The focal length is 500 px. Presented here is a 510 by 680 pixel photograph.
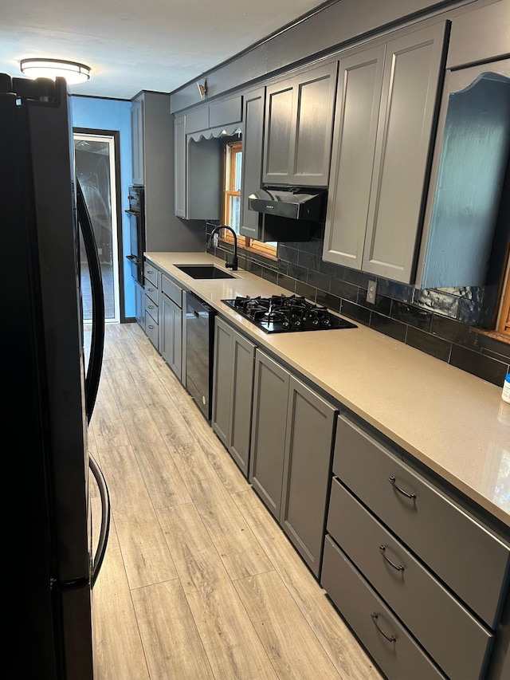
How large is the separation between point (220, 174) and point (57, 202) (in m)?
4.12

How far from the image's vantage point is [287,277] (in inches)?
141

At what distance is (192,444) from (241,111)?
7.42ft

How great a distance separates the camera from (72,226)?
0.92m

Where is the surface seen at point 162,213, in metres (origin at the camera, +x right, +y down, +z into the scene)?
(-0.96, -1.30, 5.18)

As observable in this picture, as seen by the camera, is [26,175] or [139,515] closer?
[26,175]

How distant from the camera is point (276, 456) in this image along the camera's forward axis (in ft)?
7.99

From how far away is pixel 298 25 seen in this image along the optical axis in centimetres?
265

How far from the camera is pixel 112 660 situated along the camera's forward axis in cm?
178

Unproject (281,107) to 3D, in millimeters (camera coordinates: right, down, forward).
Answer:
(153, -1336, 2891)

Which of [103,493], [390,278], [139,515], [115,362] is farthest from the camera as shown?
[115,362]

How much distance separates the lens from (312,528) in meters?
2.13

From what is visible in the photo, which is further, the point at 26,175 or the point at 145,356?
the point at 145,356

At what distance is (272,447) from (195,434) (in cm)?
106

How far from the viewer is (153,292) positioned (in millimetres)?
4836

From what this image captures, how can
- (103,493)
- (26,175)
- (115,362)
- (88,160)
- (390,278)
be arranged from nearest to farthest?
(26,175) < (103,493) < (390,278) < (115,362) < (88,160)

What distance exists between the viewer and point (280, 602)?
2062 mm

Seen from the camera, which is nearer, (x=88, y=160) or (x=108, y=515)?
(x=108, y=515)

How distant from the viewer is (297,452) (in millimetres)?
2215

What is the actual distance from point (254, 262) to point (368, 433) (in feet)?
8.66

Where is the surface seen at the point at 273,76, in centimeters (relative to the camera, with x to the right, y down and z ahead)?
(11, -158, 302)

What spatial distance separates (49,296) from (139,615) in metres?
1.56

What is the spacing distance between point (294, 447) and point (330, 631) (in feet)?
2.36
